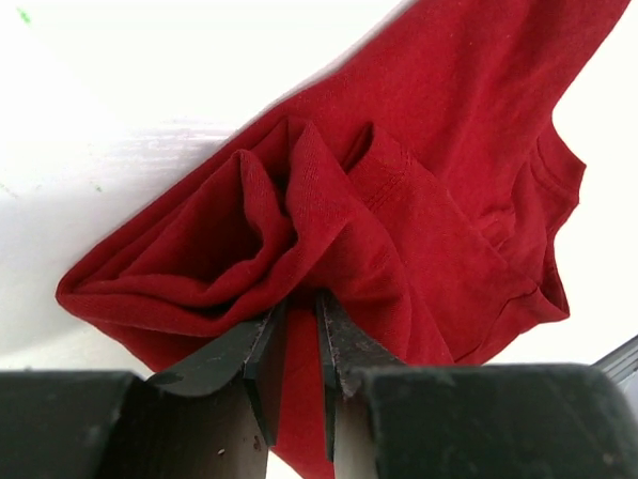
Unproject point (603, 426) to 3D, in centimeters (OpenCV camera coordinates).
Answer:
(2.2, 1.4, 3.1)

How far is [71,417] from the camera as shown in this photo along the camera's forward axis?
0.031 m

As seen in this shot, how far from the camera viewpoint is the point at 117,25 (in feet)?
0.364

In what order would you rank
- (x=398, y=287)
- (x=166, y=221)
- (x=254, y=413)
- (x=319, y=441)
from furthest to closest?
(x=319, y=441), (x=398, y=287), (x=166, y=221), (x=254, y=413)

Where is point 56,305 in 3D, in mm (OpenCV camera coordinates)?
(-84, 21, 131)

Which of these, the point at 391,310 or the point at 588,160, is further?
the point at 588,160

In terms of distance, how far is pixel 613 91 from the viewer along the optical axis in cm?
27.4

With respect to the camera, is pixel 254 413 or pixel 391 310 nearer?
pixel 254 413

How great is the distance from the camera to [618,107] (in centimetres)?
28.6

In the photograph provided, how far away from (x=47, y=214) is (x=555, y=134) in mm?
253

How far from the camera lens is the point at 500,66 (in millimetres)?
187

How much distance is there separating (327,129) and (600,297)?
42.0 cm

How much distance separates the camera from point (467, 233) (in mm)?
227

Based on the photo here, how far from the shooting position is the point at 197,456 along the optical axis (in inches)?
2.08

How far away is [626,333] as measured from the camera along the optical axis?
570 mm

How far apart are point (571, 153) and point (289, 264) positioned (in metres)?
0.217

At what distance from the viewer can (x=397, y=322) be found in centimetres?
15.8

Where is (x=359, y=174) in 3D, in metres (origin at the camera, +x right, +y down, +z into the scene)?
(0.016, -0.026, 0.170)

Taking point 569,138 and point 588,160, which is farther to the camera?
point 588,160

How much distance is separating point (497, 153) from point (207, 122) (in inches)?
5.88

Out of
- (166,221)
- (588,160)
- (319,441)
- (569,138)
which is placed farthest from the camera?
(588,160)

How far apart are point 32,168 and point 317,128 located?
89 mm

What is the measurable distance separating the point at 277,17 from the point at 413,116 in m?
0.069
